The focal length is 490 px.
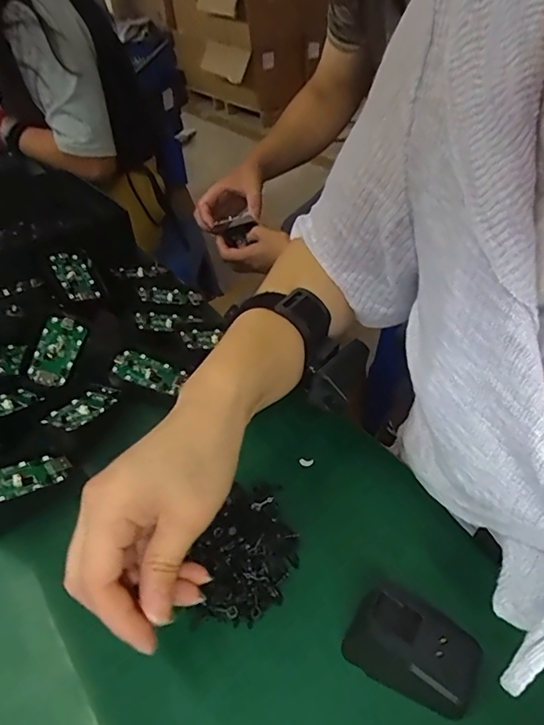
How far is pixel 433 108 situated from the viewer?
21.8 cm

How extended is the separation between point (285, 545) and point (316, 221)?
22.7 cm

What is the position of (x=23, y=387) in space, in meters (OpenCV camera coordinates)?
(-0.208, 0.022, 0.415)

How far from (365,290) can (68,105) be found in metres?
0.722

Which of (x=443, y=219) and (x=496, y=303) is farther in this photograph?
(x=443, y=219)

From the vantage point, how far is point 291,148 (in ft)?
2.730

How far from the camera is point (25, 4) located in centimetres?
73.2

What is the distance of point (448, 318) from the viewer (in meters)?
0.208

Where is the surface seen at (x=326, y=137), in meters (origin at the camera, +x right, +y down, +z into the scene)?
(0.097, -0.396, 0.874)

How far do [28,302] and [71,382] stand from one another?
100 mm

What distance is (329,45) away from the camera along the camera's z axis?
788 millimetres

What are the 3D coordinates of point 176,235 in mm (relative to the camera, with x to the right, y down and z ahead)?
(-226, -302, 1189)

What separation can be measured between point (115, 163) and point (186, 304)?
0.553m

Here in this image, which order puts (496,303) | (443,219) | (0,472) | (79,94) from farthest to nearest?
(79,94) → (0,472) → (443,219) → (496,303)

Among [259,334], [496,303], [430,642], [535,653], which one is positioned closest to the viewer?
[535,653]

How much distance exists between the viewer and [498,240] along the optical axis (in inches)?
7.04

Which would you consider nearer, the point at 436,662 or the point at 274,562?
the point at 436,662

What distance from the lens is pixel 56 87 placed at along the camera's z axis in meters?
0.809

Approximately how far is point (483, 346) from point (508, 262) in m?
0.033

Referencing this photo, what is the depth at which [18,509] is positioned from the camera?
13.26 inches

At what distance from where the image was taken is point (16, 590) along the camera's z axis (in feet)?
0.976

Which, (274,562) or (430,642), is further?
(274,562)

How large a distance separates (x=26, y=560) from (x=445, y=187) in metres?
0.326
